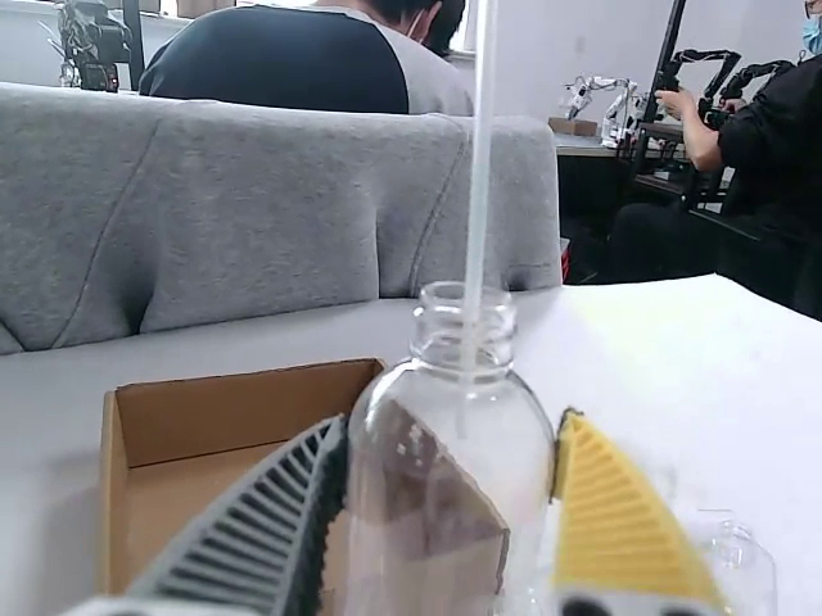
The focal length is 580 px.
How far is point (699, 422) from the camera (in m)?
0.439
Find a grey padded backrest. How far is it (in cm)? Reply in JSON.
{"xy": [156, 214], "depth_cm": 42.2}
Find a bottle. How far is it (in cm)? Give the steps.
Pixel: (452, 439)
Endpoints: (349, 445), (553, 459)
Span in the image = sqrt((553 - 349)^2 + (459 - 445)^2) = 204 px
True span ≈ 4.1 cm
Distance = focal length * true span / span in the image = 580 * 4.1 / 204 = 11.7 cm
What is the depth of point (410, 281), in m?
0.588
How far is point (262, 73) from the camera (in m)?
0.657
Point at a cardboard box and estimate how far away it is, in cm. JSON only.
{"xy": [181, 439], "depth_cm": 35.2}
